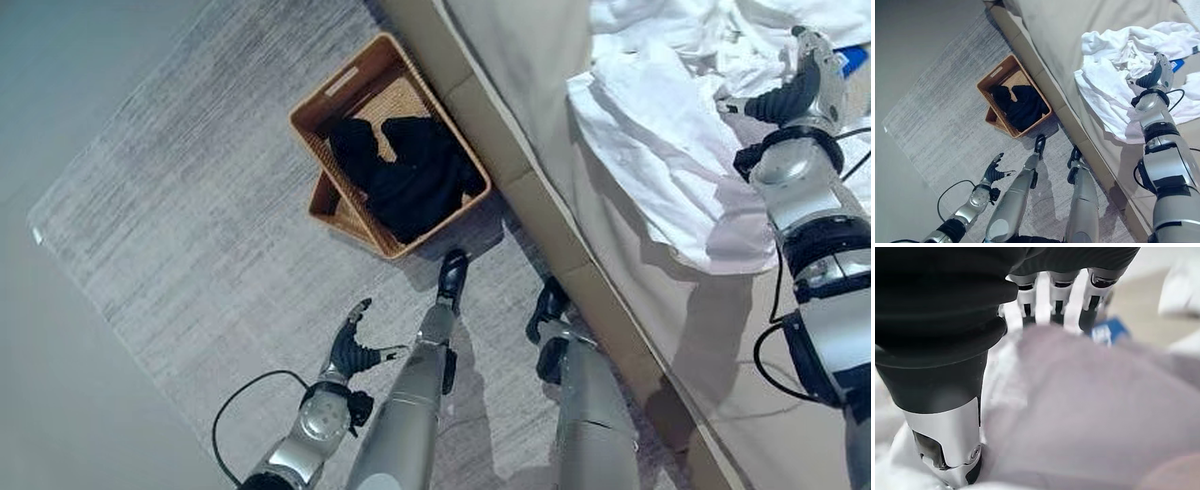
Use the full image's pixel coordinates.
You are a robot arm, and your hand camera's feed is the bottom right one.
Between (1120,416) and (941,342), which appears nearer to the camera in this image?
(941,342)

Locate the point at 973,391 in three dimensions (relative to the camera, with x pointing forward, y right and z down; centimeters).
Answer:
(6.3, -2.2, 0.8)

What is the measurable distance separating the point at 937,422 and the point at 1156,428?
11.4 cm

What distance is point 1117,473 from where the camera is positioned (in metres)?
0.098

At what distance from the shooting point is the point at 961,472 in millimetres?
79

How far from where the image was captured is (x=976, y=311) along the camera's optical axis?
0.052 m

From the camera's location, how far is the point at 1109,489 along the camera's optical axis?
0.095 metres

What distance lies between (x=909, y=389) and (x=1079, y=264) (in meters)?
0.088

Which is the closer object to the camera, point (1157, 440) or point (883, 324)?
point (883, 324)

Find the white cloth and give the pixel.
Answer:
(1096, 418)

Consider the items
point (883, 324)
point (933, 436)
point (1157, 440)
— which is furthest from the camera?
point (1157, 440)

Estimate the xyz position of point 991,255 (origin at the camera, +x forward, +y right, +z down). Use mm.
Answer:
(48, -11, -28)

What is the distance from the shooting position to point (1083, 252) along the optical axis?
0.082 metres

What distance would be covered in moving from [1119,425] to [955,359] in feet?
0.334

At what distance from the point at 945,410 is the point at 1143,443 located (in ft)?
0.341

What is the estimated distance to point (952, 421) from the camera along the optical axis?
6.4cm

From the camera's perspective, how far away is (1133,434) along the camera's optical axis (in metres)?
0.109

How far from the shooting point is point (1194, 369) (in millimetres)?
132
